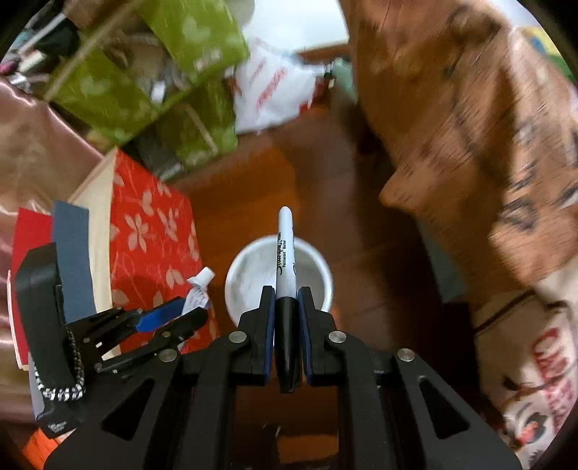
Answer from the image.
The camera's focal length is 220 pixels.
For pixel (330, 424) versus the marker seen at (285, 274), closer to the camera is the marker seen at (285, 274).
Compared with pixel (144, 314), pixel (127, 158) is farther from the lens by 9.8 inches.
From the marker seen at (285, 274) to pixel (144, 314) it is 5.3 inches.
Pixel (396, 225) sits 20.1 inches from the camera.
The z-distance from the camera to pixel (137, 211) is 16.0 inches.
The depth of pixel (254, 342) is 3.0 inches.
